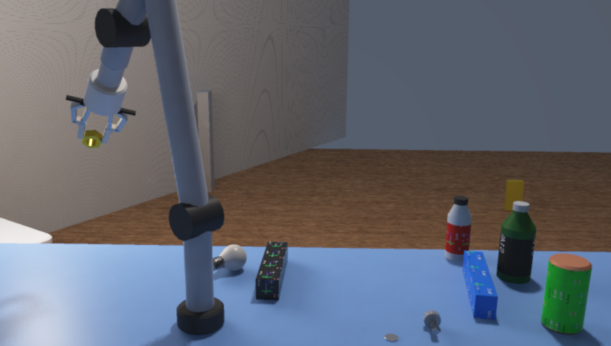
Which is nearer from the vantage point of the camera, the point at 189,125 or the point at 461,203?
the point at 189,125

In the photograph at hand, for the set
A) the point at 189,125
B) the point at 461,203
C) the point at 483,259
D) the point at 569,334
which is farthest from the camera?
the point at 461,203

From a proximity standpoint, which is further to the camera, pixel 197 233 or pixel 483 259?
pixel 483 259

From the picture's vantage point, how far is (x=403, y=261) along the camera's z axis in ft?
4.08

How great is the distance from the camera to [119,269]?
1190 mm

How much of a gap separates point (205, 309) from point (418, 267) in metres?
0.48

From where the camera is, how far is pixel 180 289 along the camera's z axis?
1103mm

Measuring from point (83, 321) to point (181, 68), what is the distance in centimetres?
46.7

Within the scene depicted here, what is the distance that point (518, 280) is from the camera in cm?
113.9

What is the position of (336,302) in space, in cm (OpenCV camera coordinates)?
(5.8, 23.9, 105.8)

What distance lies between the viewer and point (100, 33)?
35.68 inches

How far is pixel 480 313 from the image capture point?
3.290ft

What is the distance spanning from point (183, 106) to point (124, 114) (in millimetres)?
227

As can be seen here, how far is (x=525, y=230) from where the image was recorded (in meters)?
1.11

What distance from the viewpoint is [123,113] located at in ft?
3.47

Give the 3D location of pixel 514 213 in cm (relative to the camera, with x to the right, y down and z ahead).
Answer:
(41.3, 8.1, 113.3)

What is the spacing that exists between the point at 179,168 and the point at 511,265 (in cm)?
68.1

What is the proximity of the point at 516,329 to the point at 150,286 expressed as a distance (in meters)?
0.68

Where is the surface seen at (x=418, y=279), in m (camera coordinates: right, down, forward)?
(0.228, 0.215, 1.157)

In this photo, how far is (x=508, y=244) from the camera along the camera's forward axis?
1132 millimetres

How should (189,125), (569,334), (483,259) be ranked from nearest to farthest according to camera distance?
(189,125) → (569,334) → (483,259)

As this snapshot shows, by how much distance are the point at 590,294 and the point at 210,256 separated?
0.73m

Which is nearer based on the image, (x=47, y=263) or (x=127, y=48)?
(x=127, y=48)
